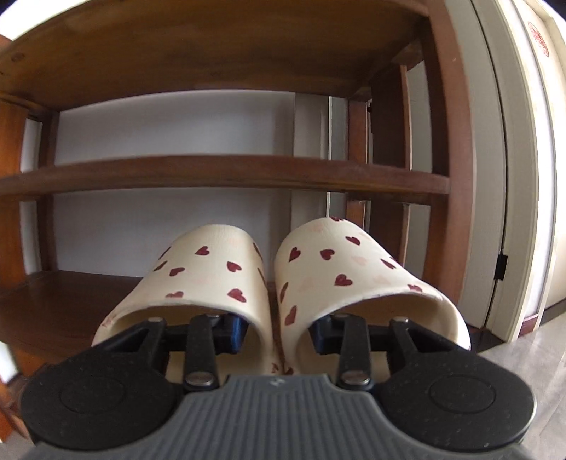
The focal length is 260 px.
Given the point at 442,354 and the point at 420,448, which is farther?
the point at 442,354

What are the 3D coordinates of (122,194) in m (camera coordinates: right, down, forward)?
(-0.303, -0.093, 0.425)

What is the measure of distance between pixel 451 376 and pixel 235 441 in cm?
5.4

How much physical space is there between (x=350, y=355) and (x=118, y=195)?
50.2 centimetres

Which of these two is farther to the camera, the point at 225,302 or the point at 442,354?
the point at 225,302

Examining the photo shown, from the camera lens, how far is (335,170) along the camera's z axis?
0.20m

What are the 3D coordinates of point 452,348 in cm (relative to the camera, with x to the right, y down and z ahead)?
(5.3, 3.3, 6.6)

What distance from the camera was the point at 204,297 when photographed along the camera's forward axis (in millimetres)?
103

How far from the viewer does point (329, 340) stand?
9.1 centimetres

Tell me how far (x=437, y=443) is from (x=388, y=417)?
0.01 metres

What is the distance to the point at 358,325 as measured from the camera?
0.09 m

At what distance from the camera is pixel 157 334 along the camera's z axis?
7.6 cm

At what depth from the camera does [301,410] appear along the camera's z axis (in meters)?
0.05

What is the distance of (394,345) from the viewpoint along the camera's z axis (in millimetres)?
76

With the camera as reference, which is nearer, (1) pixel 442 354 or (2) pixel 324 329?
(1) pixel 442 354

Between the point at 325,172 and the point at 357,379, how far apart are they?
6.53 inches

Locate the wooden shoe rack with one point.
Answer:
(226, 173)

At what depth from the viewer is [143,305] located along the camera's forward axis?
3.94 inches
